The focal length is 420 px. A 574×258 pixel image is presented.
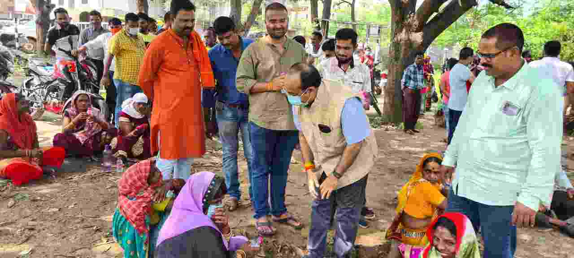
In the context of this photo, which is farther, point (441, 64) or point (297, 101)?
point (441, 64)

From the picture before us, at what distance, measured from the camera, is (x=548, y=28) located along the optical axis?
45.3 feet

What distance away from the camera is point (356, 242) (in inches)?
142

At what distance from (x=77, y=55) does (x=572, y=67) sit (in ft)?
26.8

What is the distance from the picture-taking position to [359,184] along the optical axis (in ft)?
9.07

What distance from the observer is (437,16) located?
8164mm

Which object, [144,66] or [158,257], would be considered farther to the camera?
[144,66]

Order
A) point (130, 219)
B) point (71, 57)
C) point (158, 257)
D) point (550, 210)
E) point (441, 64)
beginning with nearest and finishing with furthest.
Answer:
point (158, 257) < point (130, 219) < point (550, 210) < point (71, 57) < point (441, 64)

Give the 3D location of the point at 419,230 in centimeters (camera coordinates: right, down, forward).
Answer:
(103, 79, 325)

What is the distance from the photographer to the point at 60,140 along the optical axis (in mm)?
5527

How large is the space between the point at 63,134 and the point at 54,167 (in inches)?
21.3

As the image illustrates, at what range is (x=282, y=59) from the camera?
343cm

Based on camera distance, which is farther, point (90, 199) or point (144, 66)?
point (90, 199)

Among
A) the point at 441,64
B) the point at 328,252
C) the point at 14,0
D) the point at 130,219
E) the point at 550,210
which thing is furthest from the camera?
the point at 14,0

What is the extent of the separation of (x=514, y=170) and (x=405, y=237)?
135 cm

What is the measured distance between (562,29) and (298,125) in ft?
39.1

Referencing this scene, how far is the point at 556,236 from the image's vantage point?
3859mm

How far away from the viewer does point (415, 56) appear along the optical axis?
8469 millimetres

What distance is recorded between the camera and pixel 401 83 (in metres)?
8.55

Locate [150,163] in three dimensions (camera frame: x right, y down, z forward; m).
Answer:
(-0.95, 0.24, 2.92)

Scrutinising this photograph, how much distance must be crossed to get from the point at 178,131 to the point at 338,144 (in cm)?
143

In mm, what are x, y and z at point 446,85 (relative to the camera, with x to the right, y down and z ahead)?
(2644, -725, 6910)

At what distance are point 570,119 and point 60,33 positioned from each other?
10.2m
